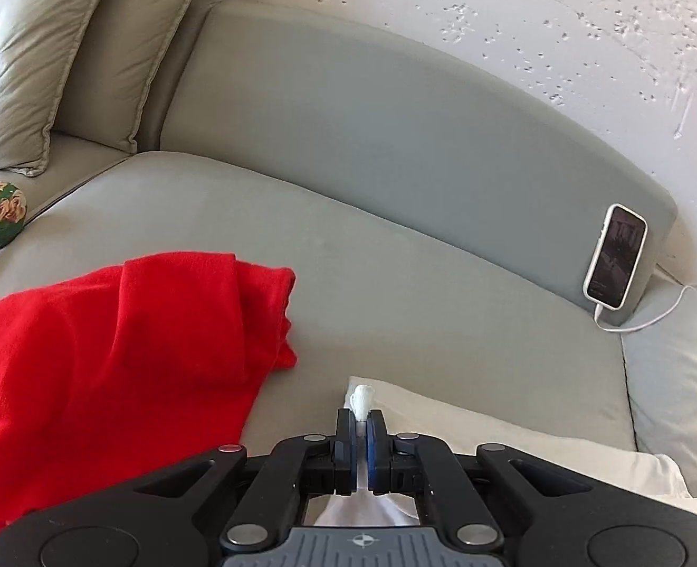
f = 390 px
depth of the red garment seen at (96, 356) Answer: 19.1 centimetres.
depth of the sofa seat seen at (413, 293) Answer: 43.3 centimetres.
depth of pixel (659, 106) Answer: 48.2 centimetres.
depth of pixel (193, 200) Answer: 45.6 centimetres.
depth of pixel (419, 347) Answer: 37.6 centimetres.
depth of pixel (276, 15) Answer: 51.9 centimetres.
